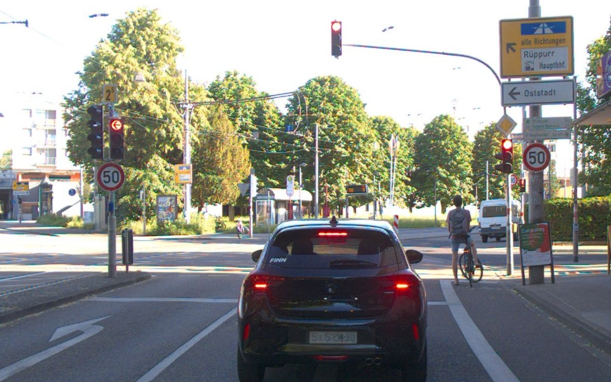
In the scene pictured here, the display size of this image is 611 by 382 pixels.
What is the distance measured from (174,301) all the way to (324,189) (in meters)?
62.3

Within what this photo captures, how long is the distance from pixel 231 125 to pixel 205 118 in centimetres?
484

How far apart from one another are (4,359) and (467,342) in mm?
5127

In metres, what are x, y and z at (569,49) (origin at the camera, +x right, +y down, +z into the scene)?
(5.55, -2.84, 17.14)

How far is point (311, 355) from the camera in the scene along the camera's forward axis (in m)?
6.81

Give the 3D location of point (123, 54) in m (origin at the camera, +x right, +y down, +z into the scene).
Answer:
(-12.38, -8.90, 57.84)

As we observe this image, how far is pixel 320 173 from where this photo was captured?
249 ft

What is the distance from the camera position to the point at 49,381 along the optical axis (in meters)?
7.58

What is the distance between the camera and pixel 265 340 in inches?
274

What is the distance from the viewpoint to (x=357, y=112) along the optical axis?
76.2m

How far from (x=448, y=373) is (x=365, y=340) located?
0.98 metres

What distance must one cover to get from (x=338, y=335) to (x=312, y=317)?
259 mm

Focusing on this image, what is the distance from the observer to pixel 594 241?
118ft

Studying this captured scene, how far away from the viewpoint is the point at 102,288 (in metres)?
15.4

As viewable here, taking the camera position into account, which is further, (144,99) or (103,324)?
(144,99)

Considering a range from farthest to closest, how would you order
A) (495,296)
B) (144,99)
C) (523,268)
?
(144,99) > (523,268) > (495,296)

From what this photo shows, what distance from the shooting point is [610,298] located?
12844mm

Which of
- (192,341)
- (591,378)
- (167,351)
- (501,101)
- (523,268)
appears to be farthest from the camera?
(523,268)

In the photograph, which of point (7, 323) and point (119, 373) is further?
point (7, 323)

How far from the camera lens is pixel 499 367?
26.6 ft

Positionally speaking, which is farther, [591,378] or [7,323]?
[7,323]

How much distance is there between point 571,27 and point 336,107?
5800 cm

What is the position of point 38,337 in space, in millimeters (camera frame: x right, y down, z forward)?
(-3261, 1710, 10331)
